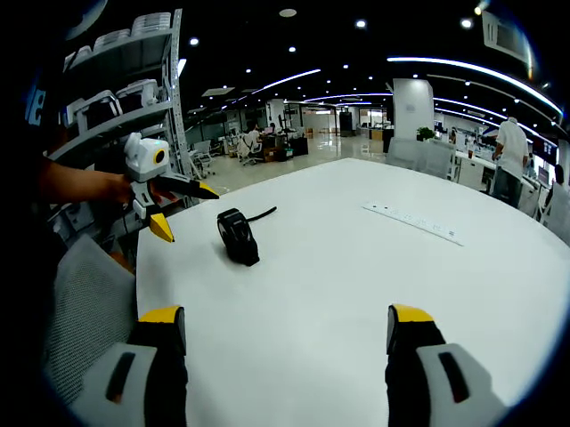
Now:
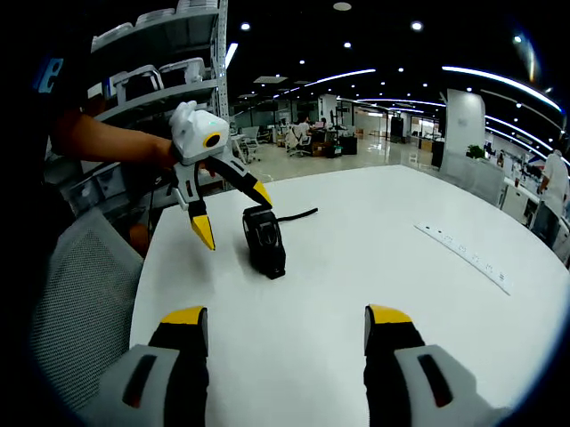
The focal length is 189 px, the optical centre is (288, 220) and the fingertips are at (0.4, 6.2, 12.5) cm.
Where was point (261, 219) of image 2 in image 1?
[233, 219]
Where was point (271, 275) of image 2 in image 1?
[248, 262]
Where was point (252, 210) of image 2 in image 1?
[225, 213]
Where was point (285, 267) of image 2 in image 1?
[258, 255]
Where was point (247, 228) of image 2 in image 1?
[222, 228]
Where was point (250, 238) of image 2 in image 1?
[226, 237]
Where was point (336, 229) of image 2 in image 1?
[294, 221]
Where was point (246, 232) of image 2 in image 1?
[221, 232]
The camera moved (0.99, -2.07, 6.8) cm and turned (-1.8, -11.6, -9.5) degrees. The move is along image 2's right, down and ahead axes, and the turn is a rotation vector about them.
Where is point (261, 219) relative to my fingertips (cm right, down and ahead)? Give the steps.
Match in image 1: (233, 219)
Lens distortion: too large to triangulate
Depth ~ 26.2 cm
Right of the camera = (x - centre x) * depth / focal length = (261 - 288) * 26.2 / 189 = -3.7 cm
Down from the camera = (y - centre y) * depth / focal length = (219 - 220) * 26.2 / 189 = -0.1 cm
Offset = (right, down, depth) - fingertips = (-3.7, -0.1, 26.2) - (0.4, 6.2, 12.5) = (-4.1, -6.3, 13.7) cm
Is that point where the fingertips would close? no
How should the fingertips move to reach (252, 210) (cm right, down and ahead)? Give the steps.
Match in image 1: (225, 213)
Lens distortion: too large to triangulate
Depth ~ 27.7 cm
Right of the camera = (x - centre x) * depth / focal length = (252 - 288) * 27.7 / 189 = -5.3 cm
Down from the camera = (y - centre y) * depth / focal length = (210 - 220) * 27.7 / 189 = -1.5 cm
Offset = (right, down, depth) - fingertips = (-5.3, -1.5, 27.7) - (0.4, 6.2, 12.5) = (-5.7, -7.7, 15.2) cm
Is that point where the fingertips would close? no
